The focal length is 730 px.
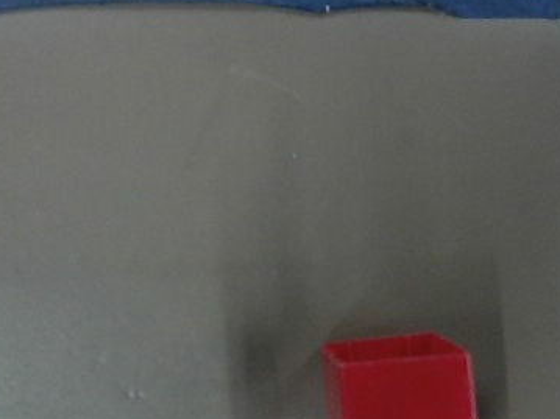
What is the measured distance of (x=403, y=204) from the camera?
0.20 m

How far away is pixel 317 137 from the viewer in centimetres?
19.4

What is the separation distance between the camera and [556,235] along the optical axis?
0.649ft

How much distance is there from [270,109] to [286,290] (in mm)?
48

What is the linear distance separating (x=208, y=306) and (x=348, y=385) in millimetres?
47

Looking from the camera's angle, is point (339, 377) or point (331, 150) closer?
point (339, 377)

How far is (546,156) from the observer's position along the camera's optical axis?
198 millimetres

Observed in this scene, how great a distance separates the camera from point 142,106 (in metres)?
0.19

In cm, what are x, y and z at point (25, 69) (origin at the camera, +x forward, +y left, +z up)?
(18.9, 6.5, 3.6)

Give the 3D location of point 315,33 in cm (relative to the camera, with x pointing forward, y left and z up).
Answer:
(19.5, -1.0, 4.7)

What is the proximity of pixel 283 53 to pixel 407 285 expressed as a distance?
0.232 feet

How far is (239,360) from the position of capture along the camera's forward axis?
0.19 m

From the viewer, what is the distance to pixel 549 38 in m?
0.20

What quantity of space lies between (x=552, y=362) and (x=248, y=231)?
0.299 feet

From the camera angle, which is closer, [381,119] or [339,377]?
[339,377]

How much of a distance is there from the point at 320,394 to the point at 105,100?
96 millimetres

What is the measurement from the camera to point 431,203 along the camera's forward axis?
19.6cm

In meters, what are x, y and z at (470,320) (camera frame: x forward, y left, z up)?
(0.195, -0.052, -0.030)

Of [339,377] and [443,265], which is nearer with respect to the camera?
[339,377]

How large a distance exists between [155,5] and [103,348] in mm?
90

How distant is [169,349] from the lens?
0.621ft
